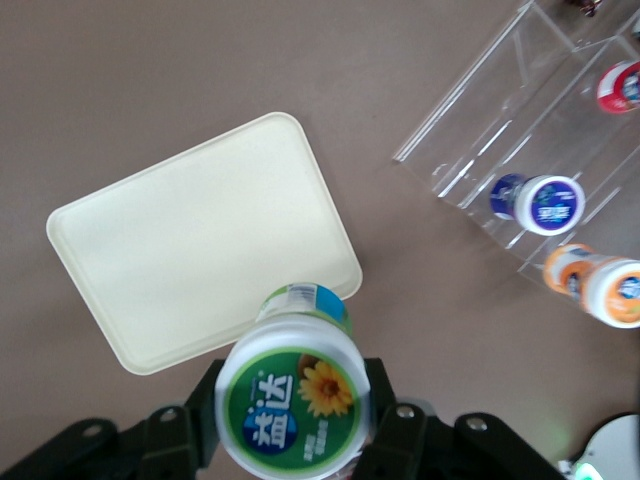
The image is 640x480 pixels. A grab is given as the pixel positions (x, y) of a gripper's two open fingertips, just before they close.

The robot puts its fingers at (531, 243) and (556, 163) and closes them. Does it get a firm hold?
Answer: Yes

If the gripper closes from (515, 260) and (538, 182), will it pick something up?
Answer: No

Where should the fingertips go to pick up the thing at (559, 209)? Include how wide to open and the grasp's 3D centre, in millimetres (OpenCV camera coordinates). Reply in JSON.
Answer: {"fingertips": [[523, 239], [548, 164]], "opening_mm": 76, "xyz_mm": [207, -37, 375]}

